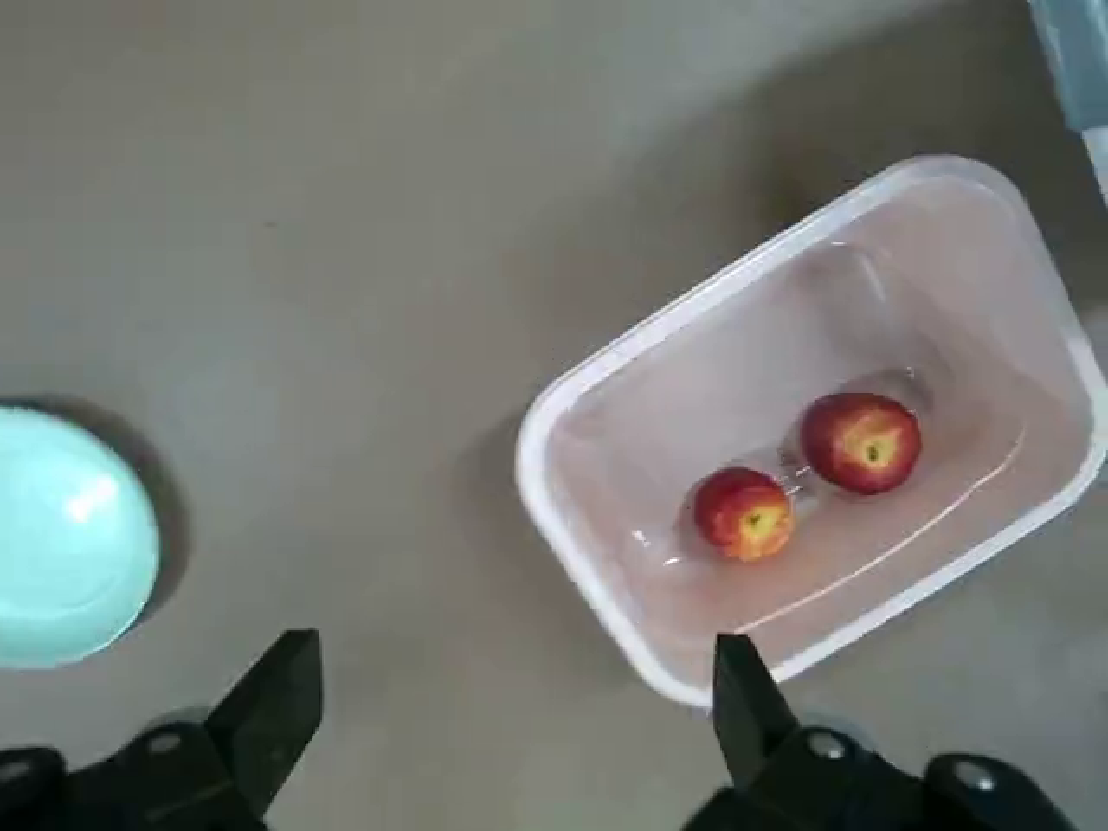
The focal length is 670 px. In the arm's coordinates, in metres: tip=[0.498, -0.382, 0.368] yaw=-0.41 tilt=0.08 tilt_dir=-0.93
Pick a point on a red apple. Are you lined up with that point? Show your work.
Red apple: at (859, 437)
Where the gripper would land: (519, 448)
Gap right in the picture ≈ 0.244 m
Gap up in the picture ≈ -0.015 m
Picture right, in the arm's axes = (cos(yaw), sin(yaw)) = (cos(-0.41), sin(-0.41)) = (0.917, -0.399)
Picture up, in the arm's axes = (-sin(yaw), cos(yaw)) = (0.399, 0.917)
Move = gap right * picture right + gap up * picture up = 0.244 * (0.917, -0.399) + (-0.015) * (0.399, 0.917) = (0.218, -0.111) m
New position = tip + move = (0.498, -0.382) + (0.218, -0.111) = (0.716, -0.493) m
Length of the move = sqrt(0.218^2 + (-0.111)^2) = 0.245 m
Lined up (within 0.02 m)? 0.245 >= 0.02, so no
